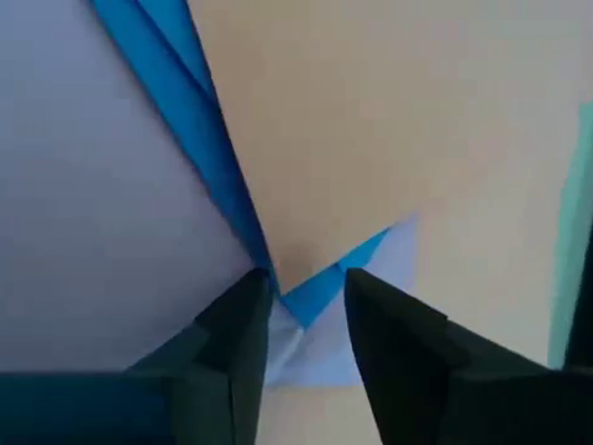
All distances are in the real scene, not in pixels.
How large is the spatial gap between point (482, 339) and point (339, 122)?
68mm

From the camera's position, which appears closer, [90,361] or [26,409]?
[26,409]

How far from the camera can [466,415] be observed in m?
0.053

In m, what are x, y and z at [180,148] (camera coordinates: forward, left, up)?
(0.086, 0.025, 0.016)

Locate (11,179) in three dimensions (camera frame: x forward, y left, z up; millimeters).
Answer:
(65, 48, 7)

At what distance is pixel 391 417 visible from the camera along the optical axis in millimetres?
75

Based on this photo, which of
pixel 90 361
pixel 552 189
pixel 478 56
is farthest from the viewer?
pixel 552 189

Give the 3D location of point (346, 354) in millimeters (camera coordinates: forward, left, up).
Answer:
(120, -15, -39)

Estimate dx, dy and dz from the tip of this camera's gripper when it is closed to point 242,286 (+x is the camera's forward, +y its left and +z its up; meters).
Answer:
(-0.021, 0.015, 0.004)

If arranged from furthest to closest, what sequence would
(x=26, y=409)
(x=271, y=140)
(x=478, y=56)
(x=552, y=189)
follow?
(x=552, y=189) → (x=478, y=56) → (x=271, y=140) → (x=26, y=409)

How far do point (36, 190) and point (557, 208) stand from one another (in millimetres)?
237

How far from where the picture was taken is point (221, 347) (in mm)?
62

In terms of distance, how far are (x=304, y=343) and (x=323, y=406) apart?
0.82 inches

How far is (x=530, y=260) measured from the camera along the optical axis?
0.200 metres

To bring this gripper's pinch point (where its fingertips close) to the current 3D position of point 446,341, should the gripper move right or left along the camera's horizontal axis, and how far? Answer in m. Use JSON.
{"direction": "right", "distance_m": 0.022}

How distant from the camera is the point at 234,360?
0.059 m

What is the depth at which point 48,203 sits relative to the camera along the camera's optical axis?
0.068 meters

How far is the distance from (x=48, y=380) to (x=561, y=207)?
0.251 meters

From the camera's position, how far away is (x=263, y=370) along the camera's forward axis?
94mm

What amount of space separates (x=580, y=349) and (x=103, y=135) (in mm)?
291

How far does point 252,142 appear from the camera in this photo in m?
0.095

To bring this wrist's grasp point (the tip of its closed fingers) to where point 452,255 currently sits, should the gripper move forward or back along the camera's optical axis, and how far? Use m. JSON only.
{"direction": "forward", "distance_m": 0.045}

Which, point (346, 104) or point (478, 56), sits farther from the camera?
point (478, 56)

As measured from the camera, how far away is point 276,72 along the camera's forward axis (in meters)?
0.098

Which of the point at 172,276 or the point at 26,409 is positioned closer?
the point at 26,409

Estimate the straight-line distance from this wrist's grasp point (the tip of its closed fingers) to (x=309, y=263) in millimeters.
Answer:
7

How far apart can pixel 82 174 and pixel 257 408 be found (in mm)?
59
